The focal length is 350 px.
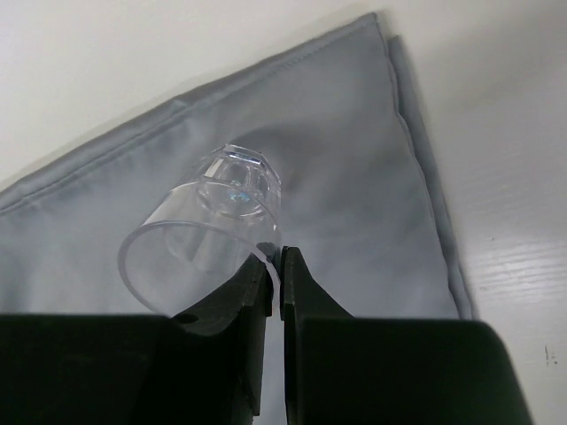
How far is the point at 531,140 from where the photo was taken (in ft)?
0.572

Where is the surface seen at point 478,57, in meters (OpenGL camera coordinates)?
(0.092, 0.075, -0.169)

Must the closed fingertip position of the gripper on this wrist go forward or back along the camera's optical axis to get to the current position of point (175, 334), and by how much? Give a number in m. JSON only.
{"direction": "back", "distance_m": 0.111}

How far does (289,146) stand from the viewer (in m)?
0.205

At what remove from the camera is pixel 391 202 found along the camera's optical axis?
200mm

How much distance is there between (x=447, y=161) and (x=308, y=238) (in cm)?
9.2

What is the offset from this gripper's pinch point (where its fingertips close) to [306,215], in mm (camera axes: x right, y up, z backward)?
(15, 16, -68)

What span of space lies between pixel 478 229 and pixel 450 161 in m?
0.043

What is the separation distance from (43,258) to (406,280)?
0.286m

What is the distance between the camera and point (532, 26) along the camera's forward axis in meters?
0.160

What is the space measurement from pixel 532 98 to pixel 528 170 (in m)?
0.036

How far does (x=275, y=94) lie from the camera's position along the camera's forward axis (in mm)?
197

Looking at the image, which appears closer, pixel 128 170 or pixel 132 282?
pixel 132 282

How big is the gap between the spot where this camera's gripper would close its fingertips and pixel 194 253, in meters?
0.045

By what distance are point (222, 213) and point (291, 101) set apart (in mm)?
82

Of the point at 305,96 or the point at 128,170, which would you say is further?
the point at 128,170

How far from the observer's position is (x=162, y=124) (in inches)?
8.63

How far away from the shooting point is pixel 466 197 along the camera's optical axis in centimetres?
19.1

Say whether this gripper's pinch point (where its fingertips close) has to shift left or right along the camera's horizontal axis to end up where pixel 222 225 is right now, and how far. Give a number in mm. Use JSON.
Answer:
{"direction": "left", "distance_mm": 23}

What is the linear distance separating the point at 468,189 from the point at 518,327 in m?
0.093

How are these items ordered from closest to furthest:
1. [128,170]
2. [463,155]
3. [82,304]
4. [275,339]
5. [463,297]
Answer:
[275,339], [463,155], [463,297], [128,170], [82,304]

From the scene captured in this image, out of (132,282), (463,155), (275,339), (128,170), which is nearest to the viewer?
(275,339)

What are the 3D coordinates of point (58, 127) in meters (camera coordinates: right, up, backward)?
(-0.166, 0.059, -0.245)

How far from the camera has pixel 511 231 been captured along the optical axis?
191 millimetres

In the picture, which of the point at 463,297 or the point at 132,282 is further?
the point at 463,297

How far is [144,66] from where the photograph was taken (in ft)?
0.704

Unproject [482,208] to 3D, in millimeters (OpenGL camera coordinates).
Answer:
(105, 1, -191)
